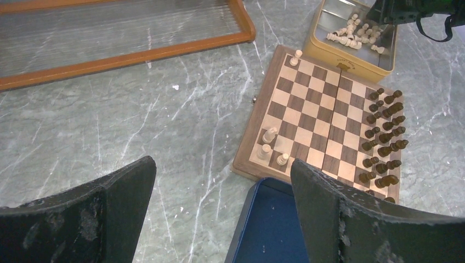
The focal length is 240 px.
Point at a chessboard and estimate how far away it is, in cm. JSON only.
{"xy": [312, 110], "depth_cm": 44.4}
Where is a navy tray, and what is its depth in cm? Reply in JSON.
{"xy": [267, 241], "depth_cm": 36.2}
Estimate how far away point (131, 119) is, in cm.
40.9
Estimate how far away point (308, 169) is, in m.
0.120
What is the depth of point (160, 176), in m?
0.379
